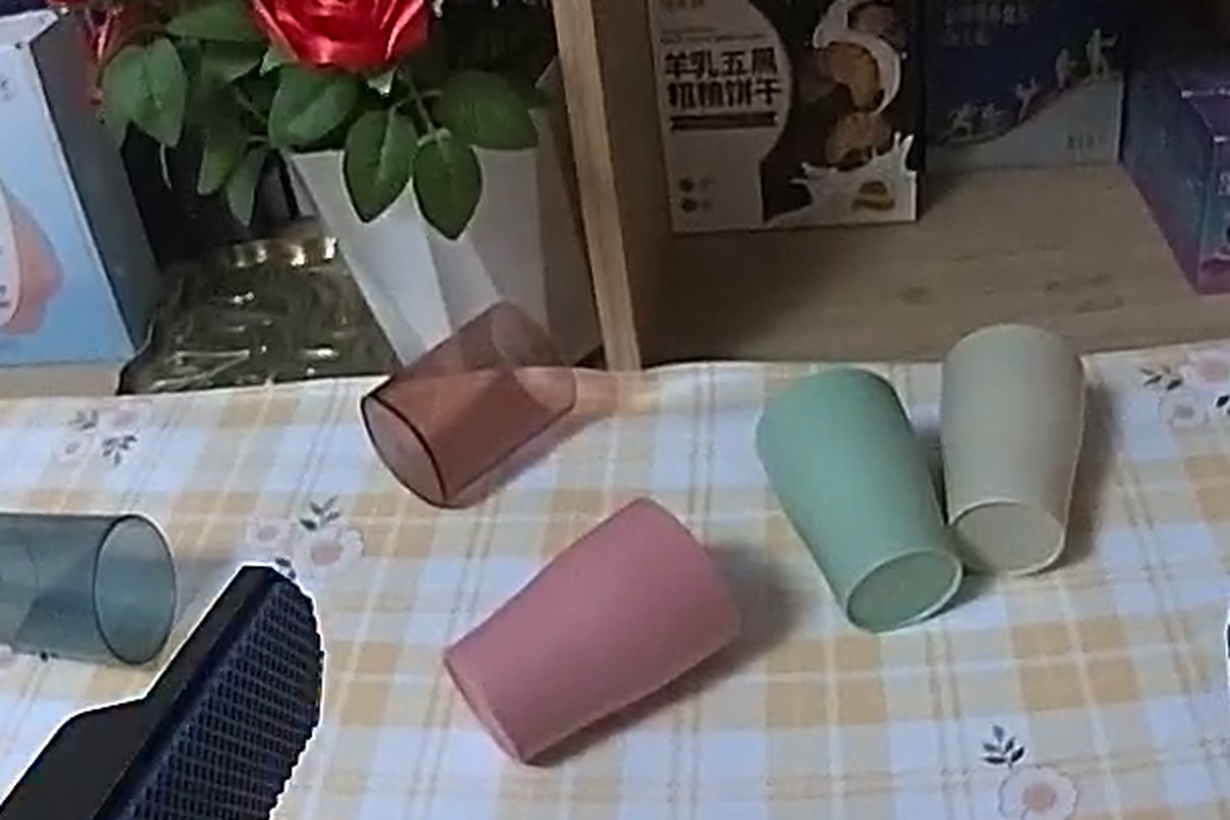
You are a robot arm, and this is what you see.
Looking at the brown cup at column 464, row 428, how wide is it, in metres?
0.075 m

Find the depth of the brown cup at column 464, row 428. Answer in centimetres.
59.7 cm

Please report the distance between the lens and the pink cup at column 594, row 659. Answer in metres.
0.457 m

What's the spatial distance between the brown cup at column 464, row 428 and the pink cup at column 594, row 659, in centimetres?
17.7 cm

